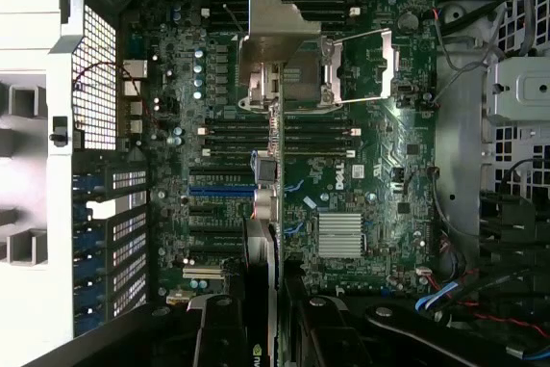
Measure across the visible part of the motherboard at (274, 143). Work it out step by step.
Real span ≈ 29.6 cm
Edge pixels: (138, 146), (434, 141)
Span in pixels = √((434 − 138)² + (146 − 141)²) = 296 px
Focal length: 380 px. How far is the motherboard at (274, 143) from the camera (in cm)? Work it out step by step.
Distance from the camera = focal length × real span / span in pixels = 380 × 29.6 / 296 = 38.0 cm
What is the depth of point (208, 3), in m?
0.369
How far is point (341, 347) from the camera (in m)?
0.084
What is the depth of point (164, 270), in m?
0.389
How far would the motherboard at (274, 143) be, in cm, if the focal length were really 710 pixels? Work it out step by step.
Distance from the camera = focal length × real span / span in pixels = 710 × 29.6 / 296 = 71.0 cm
